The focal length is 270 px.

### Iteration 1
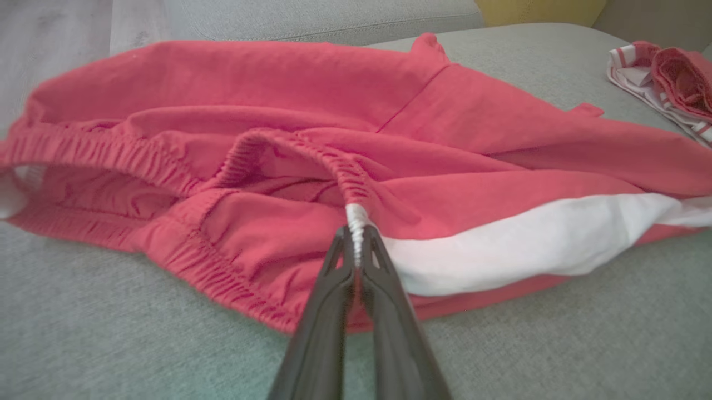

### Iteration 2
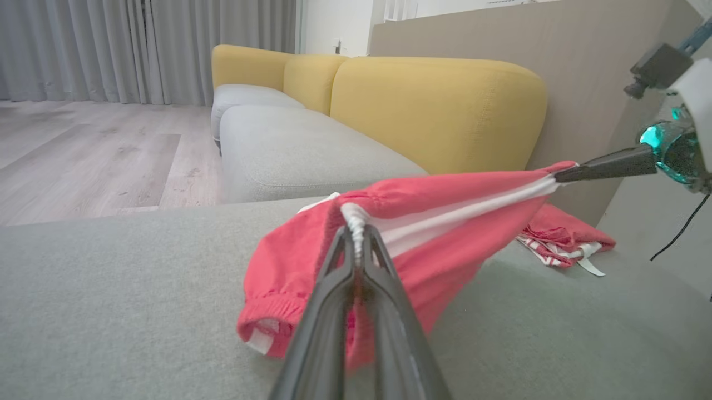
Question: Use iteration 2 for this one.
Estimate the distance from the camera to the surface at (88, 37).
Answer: 2431 mm


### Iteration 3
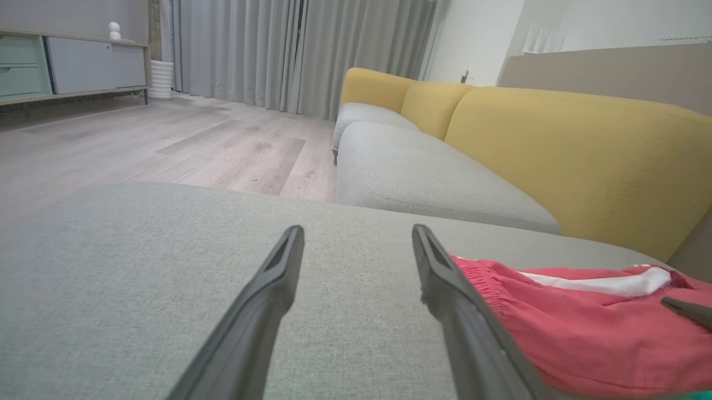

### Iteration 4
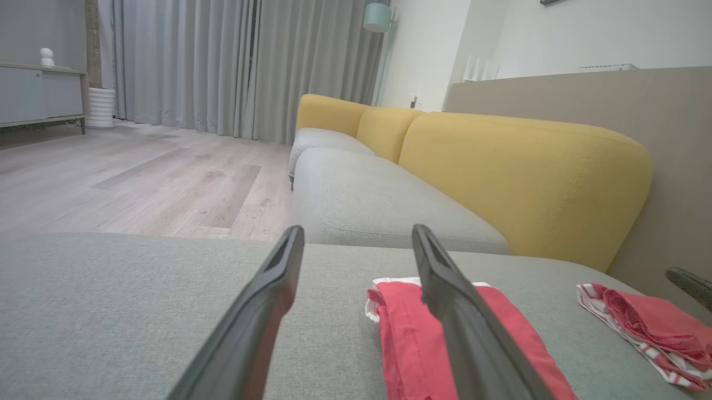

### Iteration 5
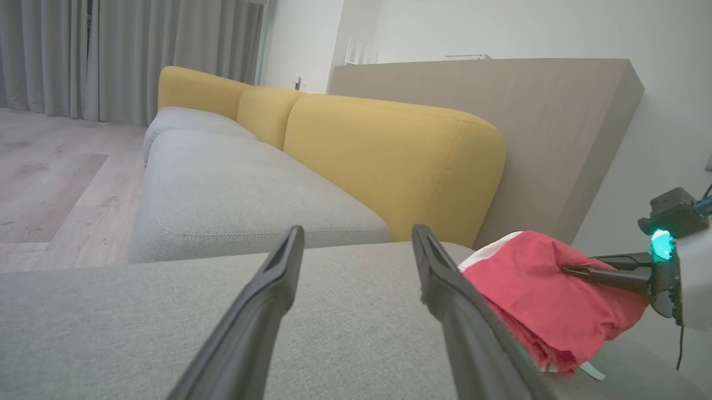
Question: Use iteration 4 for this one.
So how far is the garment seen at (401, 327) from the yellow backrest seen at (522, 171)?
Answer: 779 mm

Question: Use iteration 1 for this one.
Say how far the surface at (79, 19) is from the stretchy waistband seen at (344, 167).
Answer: 1767 mm

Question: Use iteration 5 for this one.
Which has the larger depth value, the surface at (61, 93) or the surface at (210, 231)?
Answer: the surface at (61, 93)

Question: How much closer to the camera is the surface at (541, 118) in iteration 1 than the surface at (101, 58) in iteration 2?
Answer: 2398 mm

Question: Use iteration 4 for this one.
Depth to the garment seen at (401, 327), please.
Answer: 205 mm

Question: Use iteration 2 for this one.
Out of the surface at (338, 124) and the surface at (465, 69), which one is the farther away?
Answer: the surface at (338, 124)

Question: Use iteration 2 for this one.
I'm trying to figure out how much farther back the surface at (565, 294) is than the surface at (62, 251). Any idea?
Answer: 50 mm

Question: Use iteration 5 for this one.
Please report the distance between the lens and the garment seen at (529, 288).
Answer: 297 mm

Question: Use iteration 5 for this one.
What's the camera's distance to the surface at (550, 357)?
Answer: 271 mm

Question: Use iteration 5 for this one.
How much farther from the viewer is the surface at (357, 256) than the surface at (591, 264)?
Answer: 124 mm

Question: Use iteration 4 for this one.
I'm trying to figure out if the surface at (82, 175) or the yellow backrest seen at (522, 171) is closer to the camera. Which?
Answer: the yellow backrest seen at (522, 171)

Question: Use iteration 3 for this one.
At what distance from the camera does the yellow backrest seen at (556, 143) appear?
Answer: 824 mm

